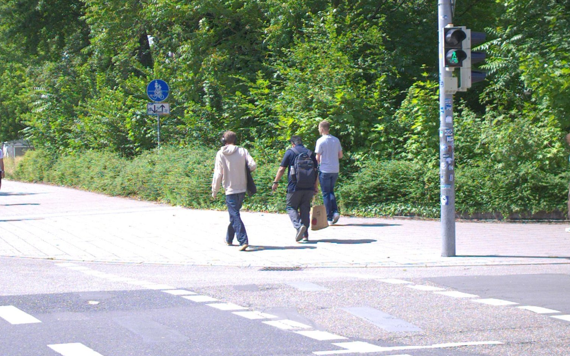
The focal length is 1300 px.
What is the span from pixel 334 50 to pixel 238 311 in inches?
553

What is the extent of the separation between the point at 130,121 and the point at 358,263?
22348mm

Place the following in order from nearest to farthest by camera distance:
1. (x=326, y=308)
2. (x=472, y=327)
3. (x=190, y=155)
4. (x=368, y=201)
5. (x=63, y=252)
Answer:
(x=472, y=327), (x=326, y=308), (x=63, y=252), (x=368, y=201), (x=190, y=155)

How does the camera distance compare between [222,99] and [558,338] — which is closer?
[558,338]

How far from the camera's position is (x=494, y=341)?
9.89 metres

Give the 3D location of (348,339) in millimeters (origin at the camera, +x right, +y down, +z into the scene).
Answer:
(492, 1238, 10040)

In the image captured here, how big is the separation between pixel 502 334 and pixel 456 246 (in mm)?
7854

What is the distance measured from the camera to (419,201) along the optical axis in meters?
24.0

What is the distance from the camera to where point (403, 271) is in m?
16.3

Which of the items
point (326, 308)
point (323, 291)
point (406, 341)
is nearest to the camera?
point (406, 341)

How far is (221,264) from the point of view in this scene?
17.5 meters

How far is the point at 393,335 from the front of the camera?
10.1 meters

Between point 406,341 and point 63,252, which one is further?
point 63,252

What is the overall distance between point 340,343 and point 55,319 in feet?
9.10

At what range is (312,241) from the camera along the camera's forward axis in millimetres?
19735

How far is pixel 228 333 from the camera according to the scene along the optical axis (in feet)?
34.2

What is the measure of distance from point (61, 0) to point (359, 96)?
86.1 feet

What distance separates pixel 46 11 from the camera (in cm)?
5078

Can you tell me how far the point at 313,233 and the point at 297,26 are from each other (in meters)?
9.47

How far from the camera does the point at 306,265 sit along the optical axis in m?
17.4

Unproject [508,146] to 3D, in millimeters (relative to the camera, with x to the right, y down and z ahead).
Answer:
(4299, -596, 25143)

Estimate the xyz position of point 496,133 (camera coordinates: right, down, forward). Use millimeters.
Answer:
(3785, -793, 23328)
